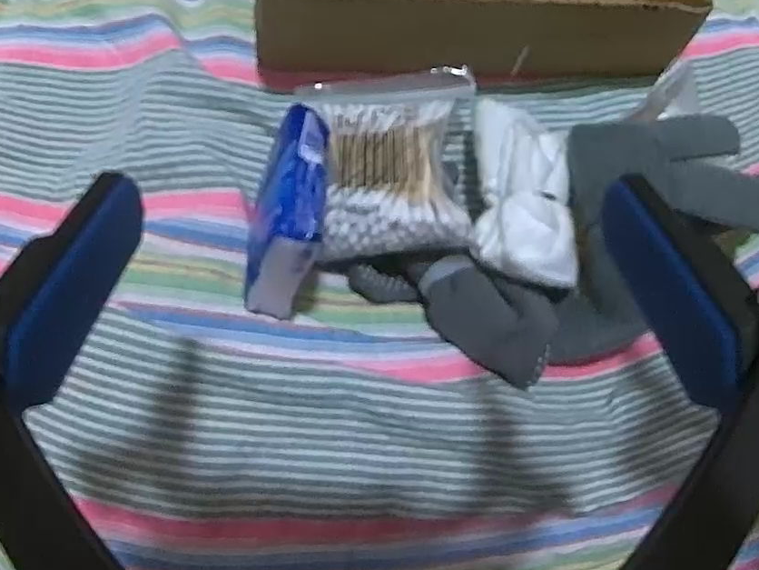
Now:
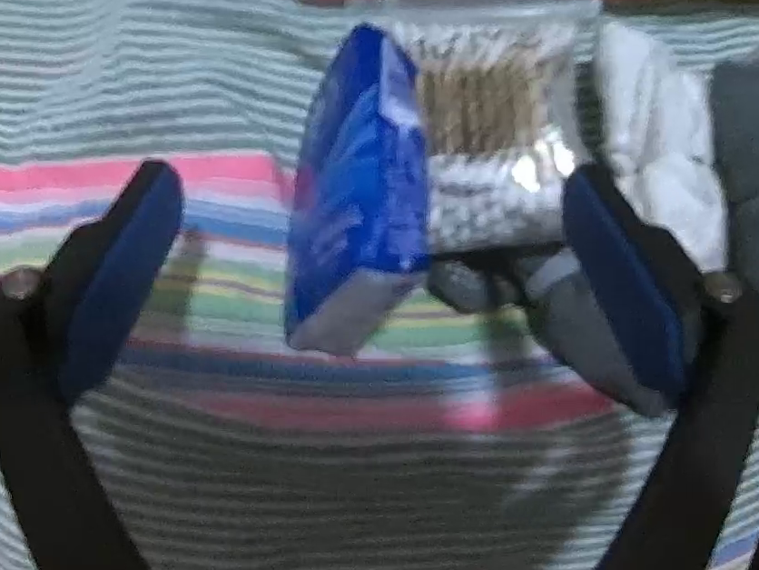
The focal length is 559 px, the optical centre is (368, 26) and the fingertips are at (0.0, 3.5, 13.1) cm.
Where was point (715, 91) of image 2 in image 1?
[571, 147]
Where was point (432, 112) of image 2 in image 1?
[344, 161]
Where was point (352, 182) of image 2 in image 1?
[278, 197]
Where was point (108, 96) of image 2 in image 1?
[131, 153]
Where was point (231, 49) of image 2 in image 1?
[216, 123]
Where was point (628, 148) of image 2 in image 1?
[496, 190]
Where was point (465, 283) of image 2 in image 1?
[372, 280]
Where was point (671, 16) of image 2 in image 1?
[554, 93]
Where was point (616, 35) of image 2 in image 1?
[488, 110]
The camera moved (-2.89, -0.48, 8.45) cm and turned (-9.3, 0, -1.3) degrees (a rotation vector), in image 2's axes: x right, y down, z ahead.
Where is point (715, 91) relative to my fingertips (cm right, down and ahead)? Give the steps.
Match in image 1: (571, 147)
Lens distortion: too large to triangulate
Depth ≈ 17.2 cm
Right of the camera ≈ 12.5 cm
Down from the camera ≈ 2.4 cm
From the fingertips = (right, down, depth) - fingertips = (12.5, 2.4, 17.2) - (0.0, 3.5, 13.1) = (12.5, -1.1, 4.1) cm
Would closing now pinch that exact spot? no
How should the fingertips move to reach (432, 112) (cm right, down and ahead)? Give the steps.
Match in image 1: (344, 161)
Lens distortion: small
With the camera's turn undone = (344, 161) rotated by (9.3, 0, 1.3) degrees = (343, 67)
Shift in x = 343 - 432 = -89 px
Pixels from centre = 343 - 368 = -25 px
Depth = (focal length × move right - pixels from centre × move ahead) / shift = (559 × (-2.89) - (-25) × 8.45) / (-89) = (-1615.51 - (-211.25)) / (-89) = -1404.26 / (-89) = 15.8 cm
Right of the camera = (x - centre x) × depth / focal length = (432 - 368) × 15.8 / 559 = 1.8 cm
Down from the camera = (y - centre y) × depth / focal length = (112 - 26) × 15.8 / 559 = 2.4 cm
From the fingertips = (right, down, depth) - fingertips = (1.8, 2.4, 15.8) - (0.0, 3.5, 13.1) = (1.8, -1.1, 2.7) cm
Would closing now pinch that exact spot? no
